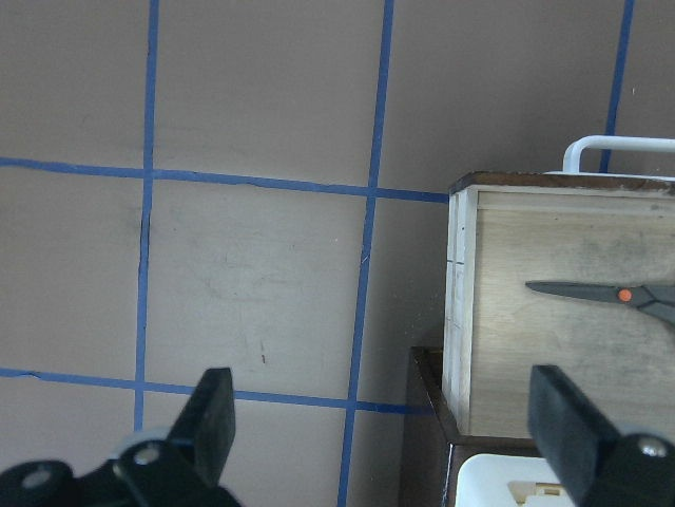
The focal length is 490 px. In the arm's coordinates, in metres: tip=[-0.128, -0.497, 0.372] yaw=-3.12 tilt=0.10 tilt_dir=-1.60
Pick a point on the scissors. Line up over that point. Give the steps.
Scissors: at (655, 300)
Going straight down, the gripper lands at: (363, 249)
Error right in the image: about 0.238 m
Error up in the image: about -0.033 m
Image right, in the arm's axes = (cos(yaw), sin(yaw)) = (cos(-3.12), sin(-3.12)) = (-1.000, -0.022)
Image up, in the arm's axes = (-sin(yaw), cos(yaw)) = (0.022, -1.000)
Move = error right * image right + error up * image up = 0.238 * (-1.000, -0.022) + (-0.033) * (0.022, -1.000) = (-0.239, 0.028) m
Goal = tip + move = (-0.128, -0.497) + (-0.239, 0.028) = (-0.367, -0.469) m
Length of the move = sqrt((-0.239)^2 + 0.028^2) = 0.241 m
Lined up before the move (within 0.02 m)? 0.241 >= 0.02, so no
